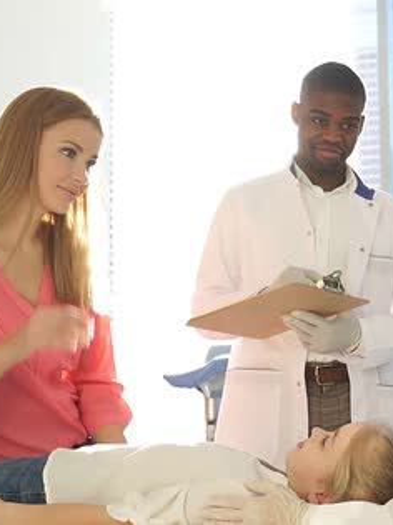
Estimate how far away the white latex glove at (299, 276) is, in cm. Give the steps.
Endpoints: (273, 280), (321, 276)
Actual size ≈ 9.8 cm
Apparent size = √((321 − 273)² + (280 − 276)²) = 48 px
Focal length ≈ 1130 px
Depth = focal length × actual size ÷ apparent size = 1130 × 9.8 ÷ 48 = 230.7 cm
